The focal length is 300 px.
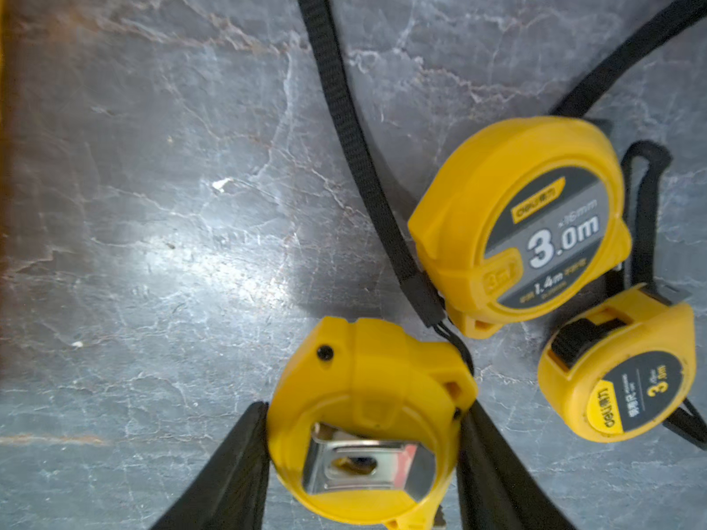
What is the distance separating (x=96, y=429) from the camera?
149mm

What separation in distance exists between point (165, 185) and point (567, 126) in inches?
4.90

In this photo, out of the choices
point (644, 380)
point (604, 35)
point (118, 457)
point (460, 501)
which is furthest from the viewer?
point (118, 457)

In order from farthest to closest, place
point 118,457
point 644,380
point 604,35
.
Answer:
point 118,457 > point 644,380 > point 604,35

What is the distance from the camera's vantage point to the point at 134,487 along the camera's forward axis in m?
0.167

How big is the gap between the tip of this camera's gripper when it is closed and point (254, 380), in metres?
0.066

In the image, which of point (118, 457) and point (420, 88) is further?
point (118, 457)

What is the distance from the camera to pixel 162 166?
4.02 inches

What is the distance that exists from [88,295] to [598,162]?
0.179 meters

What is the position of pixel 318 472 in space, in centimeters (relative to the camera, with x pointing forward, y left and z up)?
(8.1, 0.9, -5.2)

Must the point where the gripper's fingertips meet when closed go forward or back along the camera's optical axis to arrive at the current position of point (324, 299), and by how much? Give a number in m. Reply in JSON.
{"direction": "forward", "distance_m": 0.029}

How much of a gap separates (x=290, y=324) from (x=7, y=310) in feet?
0.365

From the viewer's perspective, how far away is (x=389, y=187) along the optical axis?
0.354 ft

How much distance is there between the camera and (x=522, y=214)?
7.7 centimetres

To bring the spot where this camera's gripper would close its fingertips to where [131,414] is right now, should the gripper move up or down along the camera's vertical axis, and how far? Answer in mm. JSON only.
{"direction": "down", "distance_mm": 19}

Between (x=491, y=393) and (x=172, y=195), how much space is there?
16.5 cm

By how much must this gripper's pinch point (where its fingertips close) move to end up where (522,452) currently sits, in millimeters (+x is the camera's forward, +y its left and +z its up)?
(75, -94, -52)

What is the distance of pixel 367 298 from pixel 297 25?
9.1 cm

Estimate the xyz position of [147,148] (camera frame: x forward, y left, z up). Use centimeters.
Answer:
(10.0, 6.9, 3.6)

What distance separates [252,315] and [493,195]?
0.331 ft

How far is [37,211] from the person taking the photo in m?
0.107

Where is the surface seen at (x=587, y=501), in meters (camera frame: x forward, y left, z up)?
(0.194, -0.153, -0.144)

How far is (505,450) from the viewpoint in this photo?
0.068 metres

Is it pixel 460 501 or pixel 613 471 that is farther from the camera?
pixel 613 471

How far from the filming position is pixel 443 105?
0.319 feet

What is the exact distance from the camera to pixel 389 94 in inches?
3.76

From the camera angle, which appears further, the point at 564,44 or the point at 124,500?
the point at 124,500
